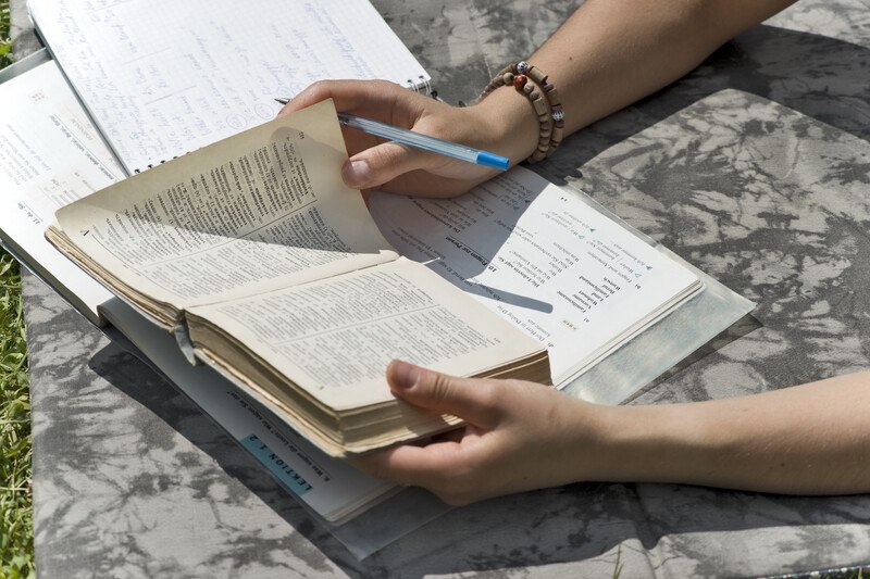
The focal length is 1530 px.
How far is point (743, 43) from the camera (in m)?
1.041
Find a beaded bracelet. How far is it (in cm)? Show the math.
Position in the image: (537, 100)
Edge pixels: (511, 64), (558, 146)
Size in the image = sqrt((558 - 511)^2 + (146 - 64)^2) = 95 px
Real size ≈ 5.7 cm
Depth = focal length * real size / size in the image = 1530 * 5.7 / 95 = 91.8 cm
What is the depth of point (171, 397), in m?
0.797
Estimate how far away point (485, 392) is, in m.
0.708
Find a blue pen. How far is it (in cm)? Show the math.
Position in the image: (419, 140)
Edge pixels: (275, 99), (508, 164)
Size in the image = sqrt((508 - 275)^2 + (164 - 99)^2) = 242 px
Real size ≈ 13.1 cm
Depth = focal length * real size / size in the image = 1530 * 13.1 / 242 = 82.8 cm
